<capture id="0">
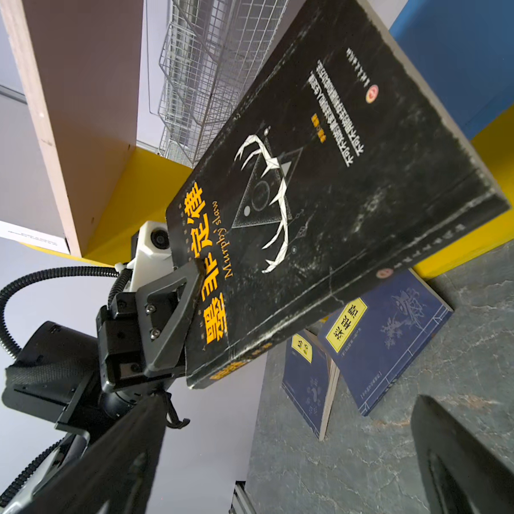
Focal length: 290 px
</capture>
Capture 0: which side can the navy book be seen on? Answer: right
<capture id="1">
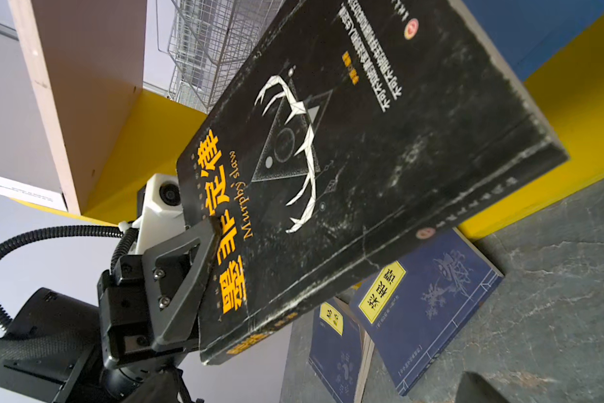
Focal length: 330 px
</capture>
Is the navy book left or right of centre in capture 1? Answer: right
